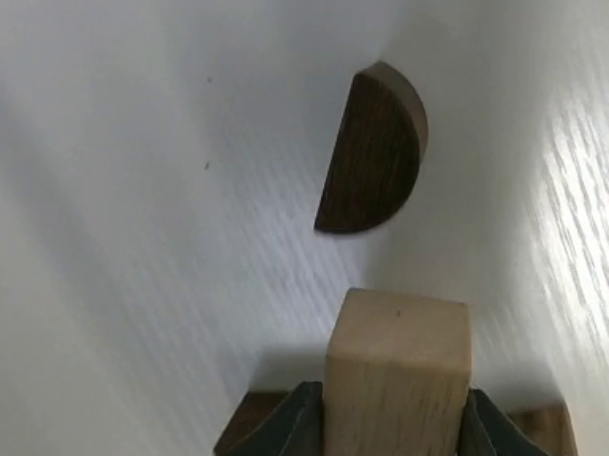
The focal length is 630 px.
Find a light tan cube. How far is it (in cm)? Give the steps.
Position in the image: (399, 380)
Edges: (326, 373), (467, 391)
Span in pixels = sqrt((467 - 326)^2 + (391 - 373)^2) = 142 px
Real span ≈ 3.0 cm
Depth = focal length * real span / span in pixels = 630 * 3.0 / 142 = 13.3 cm
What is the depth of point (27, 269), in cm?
18.1
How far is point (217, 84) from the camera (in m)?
0.152
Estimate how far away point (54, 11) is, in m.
0.149
